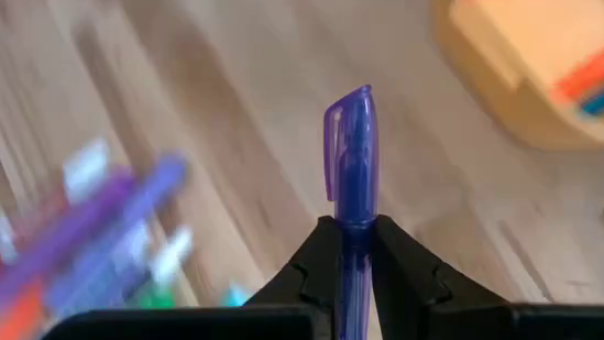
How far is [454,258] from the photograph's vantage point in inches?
7.74

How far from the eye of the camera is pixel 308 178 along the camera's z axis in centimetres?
22.1

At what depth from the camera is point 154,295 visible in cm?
22.0

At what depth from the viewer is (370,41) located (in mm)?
225

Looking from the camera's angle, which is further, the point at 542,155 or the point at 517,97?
the point at 542,155

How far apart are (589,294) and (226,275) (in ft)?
0.669

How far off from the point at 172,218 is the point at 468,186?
184 mm

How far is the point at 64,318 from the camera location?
22.9 centimetres

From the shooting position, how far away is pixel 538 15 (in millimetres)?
202

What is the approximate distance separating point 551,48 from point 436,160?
93 mm

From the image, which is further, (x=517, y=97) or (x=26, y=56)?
(x=26, y=56)

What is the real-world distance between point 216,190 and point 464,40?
0.167m

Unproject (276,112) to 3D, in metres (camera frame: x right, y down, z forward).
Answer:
(-0.016, -0.037, 0.231)

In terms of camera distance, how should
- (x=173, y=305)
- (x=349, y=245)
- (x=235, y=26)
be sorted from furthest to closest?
(x=235, y=26) > (x=173, y=305) > (x=349, y=245)

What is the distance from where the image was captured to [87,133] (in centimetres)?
25.9

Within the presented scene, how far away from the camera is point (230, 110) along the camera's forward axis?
0.239 metres

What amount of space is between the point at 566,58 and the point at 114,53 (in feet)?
0.970

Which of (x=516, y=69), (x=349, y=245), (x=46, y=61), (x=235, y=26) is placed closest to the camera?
(x=349, y=245)

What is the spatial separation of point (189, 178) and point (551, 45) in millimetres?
235

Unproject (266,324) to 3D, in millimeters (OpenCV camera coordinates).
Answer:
(-3, 15, 36)

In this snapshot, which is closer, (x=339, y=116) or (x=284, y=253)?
(x=339, y=116)

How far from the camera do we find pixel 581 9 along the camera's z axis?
19.7 centimetres

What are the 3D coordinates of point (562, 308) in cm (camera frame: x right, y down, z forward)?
(2.7, 1.4, 3.5)
